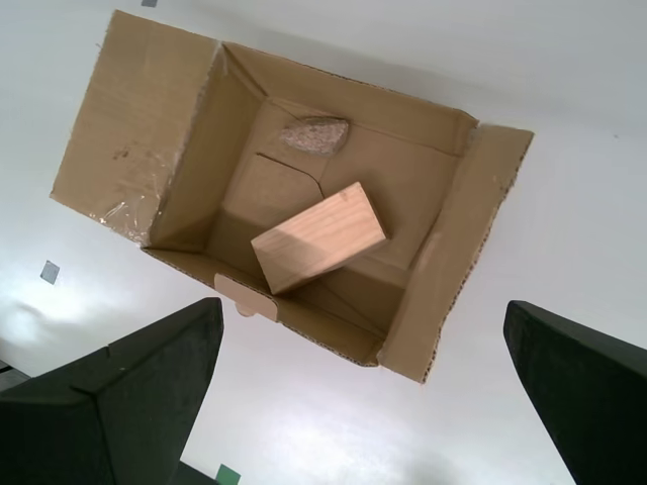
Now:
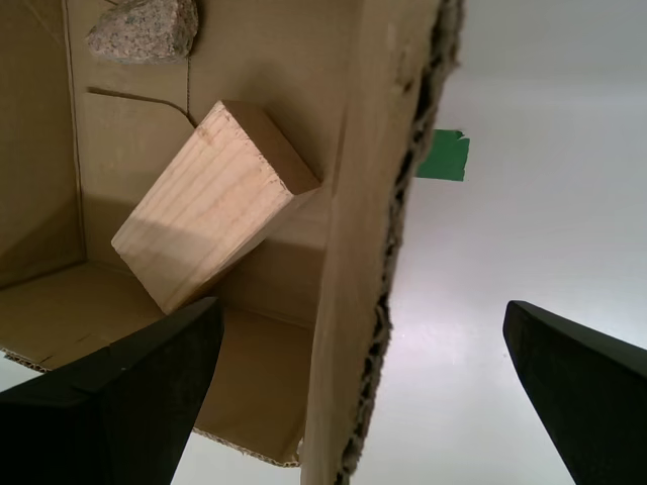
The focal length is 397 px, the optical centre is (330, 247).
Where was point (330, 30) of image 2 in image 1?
[415, 166]
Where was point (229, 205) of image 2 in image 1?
[345, 235]
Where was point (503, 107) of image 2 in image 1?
[493, 225]
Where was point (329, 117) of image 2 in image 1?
[403, 207]
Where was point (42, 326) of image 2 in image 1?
[207, 275]
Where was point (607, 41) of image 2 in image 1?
[542, 208]
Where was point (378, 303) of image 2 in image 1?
moved
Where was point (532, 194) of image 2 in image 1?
[501, 271]
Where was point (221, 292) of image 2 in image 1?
[301, 293]
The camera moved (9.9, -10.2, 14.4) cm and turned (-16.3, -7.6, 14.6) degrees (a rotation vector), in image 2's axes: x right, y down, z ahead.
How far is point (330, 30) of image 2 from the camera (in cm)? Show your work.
Same point in image 1: (415, 166)
Lens distortion: small
With the camera's turn undone = (415, 166) rotated by (16.3, 7.6, -14.6) degrees = (442, 2)
Disparity in x = 442 − 330 = 112 px
Pixels from centre = 442 − 330 = 112 px
Depth = (focal length × move right − pixels from centre × move ahead) / disparity = (397 × 9.9 − 112 × 14.4) / 112 = (3930.3 − 1612.8) / 112 = 2317.5 / 112 = 20.7 cm
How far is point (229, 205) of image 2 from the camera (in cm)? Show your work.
Same point in image 1: (345, 235)
Lens distortion: small
With the camera's turn undone = (345, 235) rotated by (16.3, 7.6, -14.6) degrees = (381, 107)
Disparity in x = 381 − 229 = 152 px
Pixels from centre = 381 − 330 = 51 px
Depth = (focal length × move right − pixels from centre × move ahead) / disparity = (397 × 9.9 − 51 × 14.4) / 152 = (3930.3 − 734.4) / 152 = 3195.9 / 152 = 21.0 cm
